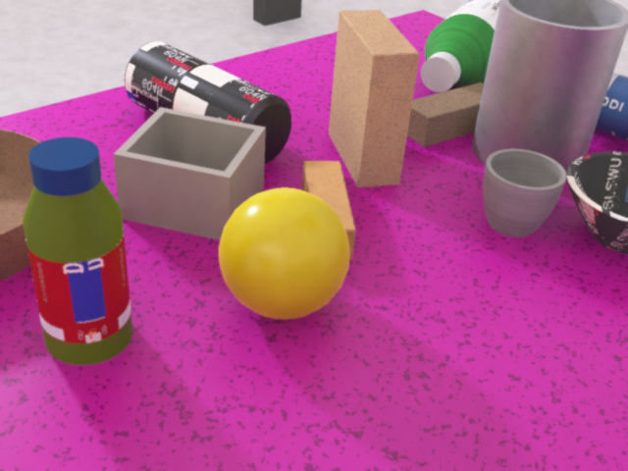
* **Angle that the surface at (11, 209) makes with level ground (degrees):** 0
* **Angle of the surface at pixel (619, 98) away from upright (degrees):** 37
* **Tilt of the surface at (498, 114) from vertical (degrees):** 1
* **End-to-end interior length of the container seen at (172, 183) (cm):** 6.3
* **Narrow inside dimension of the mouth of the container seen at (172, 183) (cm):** 5.7
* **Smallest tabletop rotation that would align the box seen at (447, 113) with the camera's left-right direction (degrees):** 34
